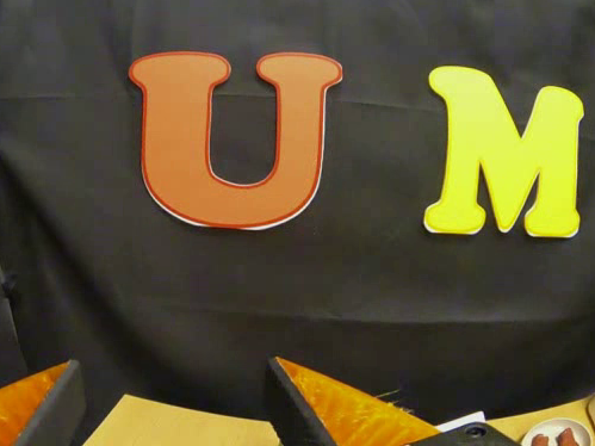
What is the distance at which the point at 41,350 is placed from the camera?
0.557 m

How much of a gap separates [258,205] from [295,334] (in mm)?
232

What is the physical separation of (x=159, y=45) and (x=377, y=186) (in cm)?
38.8

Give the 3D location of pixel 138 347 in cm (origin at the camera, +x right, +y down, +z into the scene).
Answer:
(-24.6, 23.5, 55.0)

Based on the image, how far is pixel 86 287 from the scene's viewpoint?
1.745 feet

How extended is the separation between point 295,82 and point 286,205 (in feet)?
0.636

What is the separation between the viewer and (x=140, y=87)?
482 millimetres

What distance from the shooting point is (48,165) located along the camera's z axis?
1.575ft

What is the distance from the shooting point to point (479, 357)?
0.606 meters

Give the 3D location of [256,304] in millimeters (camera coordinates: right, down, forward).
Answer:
(-56, 137, 552)

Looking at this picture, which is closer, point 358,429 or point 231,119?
point 358,429

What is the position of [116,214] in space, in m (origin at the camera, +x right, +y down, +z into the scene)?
(-0.262, -0.014, 0.509)

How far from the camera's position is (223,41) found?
1.566ft

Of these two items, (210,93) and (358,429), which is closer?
(358,429)

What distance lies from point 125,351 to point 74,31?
0.607 metres

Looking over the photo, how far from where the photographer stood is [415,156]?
1.724 feet

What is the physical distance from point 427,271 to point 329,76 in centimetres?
35.0

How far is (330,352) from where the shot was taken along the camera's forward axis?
0.582 meters

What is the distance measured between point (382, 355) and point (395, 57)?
51.5 centimetres

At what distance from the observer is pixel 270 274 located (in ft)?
1.789
